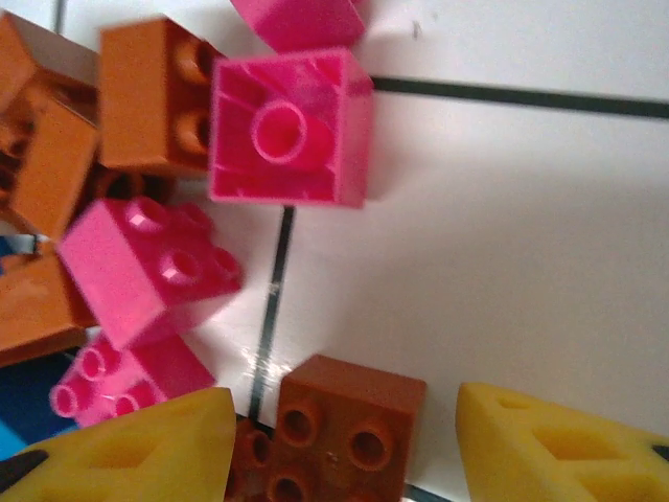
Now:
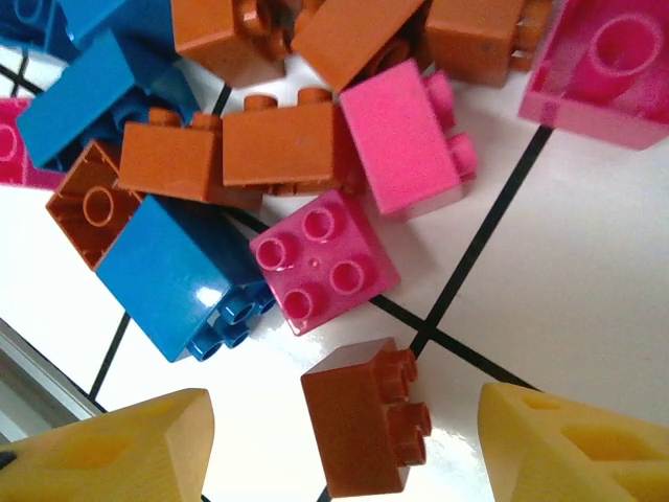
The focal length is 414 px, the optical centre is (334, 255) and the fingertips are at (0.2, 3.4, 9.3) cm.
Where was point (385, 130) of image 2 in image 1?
[99, 270]
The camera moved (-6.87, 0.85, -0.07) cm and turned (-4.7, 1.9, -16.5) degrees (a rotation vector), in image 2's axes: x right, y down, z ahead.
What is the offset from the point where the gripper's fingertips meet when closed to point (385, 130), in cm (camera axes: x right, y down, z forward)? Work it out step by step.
Match in image 1: (99, 270)
Lens distortion: small
Corrected for the turn = (99, 270) rotated by (4.7, -1.9, 16.5) degrees = (89, 165)
Disparity in x = 89 - 385 = -296 px
Pixels from centre = 89 - 334 = -245 px
Depth = (focal length * move right - pixels from centre * move ahead) / disparity = (414 * (-6.87) - (-245) * (-0.07)) / (-296) = (-2844.18 - 17.15) / (-296) = -2861.33 / (-296) = 9.7 cm
Right of the camera = (x - centre x) * depth / focal length = (385 - 334) * 9.7 / 414 = 1.2 cm
Down from the camera = (y - centre y) * depth / focal length = (130 - 255) * 9.7 / 414 = -2.9 cm
Offset = (right, down, depth) - fingertips = (1.2, -2.9, 9.7) - (0.2, 3.4, 9.3) = (1.0, -6.3, 0.4) cm
Is that point where the fingertips would close? no
